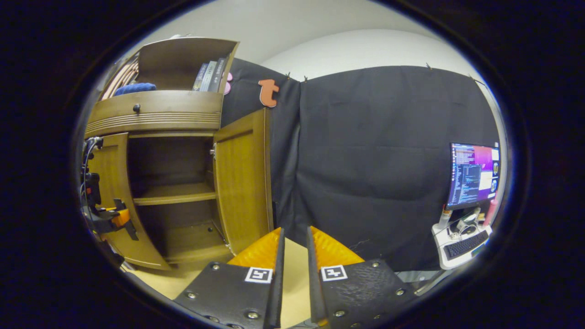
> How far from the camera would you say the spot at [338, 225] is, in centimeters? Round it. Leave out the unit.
83
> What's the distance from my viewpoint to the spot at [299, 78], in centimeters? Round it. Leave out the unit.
112
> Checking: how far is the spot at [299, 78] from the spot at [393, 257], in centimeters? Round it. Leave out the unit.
175
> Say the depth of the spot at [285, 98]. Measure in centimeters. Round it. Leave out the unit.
103
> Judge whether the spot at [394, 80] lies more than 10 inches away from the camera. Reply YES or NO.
YES
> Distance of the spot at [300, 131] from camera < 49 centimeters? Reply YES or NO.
NO
